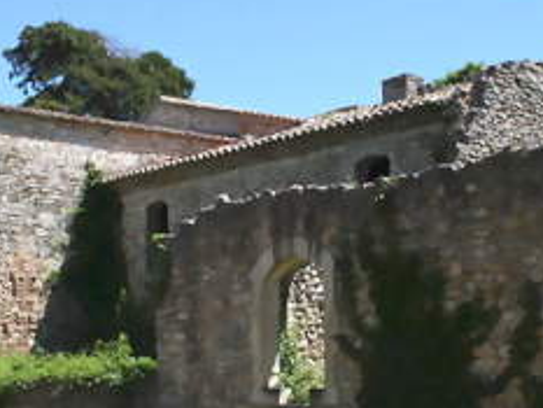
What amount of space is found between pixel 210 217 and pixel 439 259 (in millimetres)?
3805

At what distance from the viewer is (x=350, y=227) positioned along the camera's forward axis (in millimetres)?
13069

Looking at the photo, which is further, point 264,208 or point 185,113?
point 185,113

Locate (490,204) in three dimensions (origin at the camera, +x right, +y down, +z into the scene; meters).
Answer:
(2.14, 0.00, 11.86)

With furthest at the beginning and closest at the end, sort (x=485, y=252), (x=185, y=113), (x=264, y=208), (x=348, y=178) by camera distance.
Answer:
(x=185, y=113), (x=348, y=178), (x=264, y=208), (x=485, y=252)

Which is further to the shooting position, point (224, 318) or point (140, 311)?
point (140, 311)

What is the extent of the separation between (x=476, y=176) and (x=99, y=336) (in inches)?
639

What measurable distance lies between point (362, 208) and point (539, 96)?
26.6 ft

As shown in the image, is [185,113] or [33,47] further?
[33,47]

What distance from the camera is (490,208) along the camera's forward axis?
11844 millimetres

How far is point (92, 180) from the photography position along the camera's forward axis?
90.0ft

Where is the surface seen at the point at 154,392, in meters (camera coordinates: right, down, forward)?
(-1.53, 2.48, 15.90)

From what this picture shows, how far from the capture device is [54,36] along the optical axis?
52435mm

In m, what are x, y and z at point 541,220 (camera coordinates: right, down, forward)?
(2.54, 0.15, 11.39)

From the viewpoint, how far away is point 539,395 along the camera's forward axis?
11193mm

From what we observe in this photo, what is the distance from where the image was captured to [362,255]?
1284 cm

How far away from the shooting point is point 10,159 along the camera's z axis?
26304 millimetres

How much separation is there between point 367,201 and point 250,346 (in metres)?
2.51

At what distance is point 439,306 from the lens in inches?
479

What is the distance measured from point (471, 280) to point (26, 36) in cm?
4422

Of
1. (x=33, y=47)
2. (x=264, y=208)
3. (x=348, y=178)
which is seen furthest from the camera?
(x=33, y=47)

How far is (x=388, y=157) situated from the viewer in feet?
67.3

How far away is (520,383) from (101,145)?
17.9 metres
